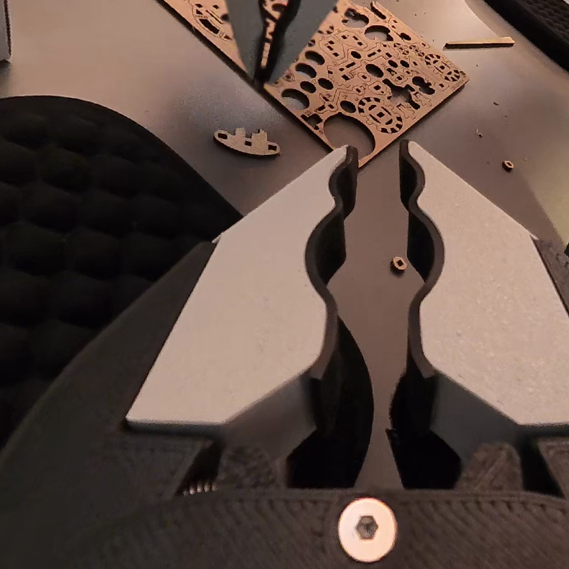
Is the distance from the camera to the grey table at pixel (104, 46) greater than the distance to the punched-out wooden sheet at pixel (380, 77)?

No.

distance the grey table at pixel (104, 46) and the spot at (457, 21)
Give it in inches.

Roughly 12.0 in.

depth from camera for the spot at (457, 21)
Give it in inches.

Roughly 15.0 in.

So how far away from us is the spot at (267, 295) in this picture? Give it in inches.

Roughly 3.4 in.

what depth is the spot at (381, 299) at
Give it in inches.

Roughly 8.5 in.

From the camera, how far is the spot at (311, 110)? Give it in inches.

Roughly 10.1 in.

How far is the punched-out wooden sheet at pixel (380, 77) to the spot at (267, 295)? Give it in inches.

Roughly 10.1 in.

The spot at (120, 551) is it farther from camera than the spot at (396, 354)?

No.

